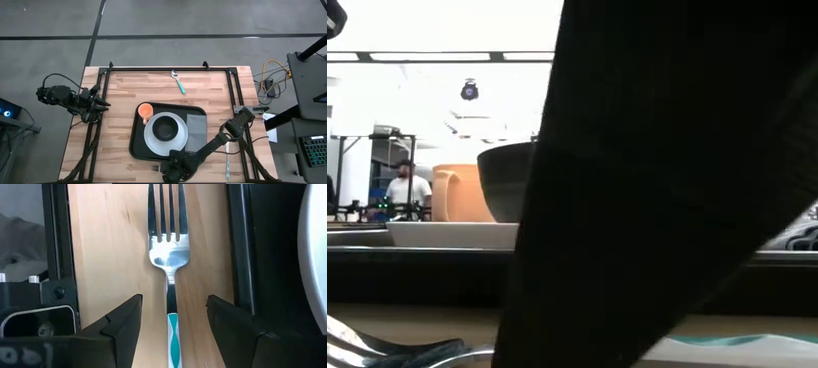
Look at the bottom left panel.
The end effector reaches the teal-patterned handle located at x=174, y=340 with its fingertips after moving 0 centimeters left, 2 centimeters down and 1 centimeter back.
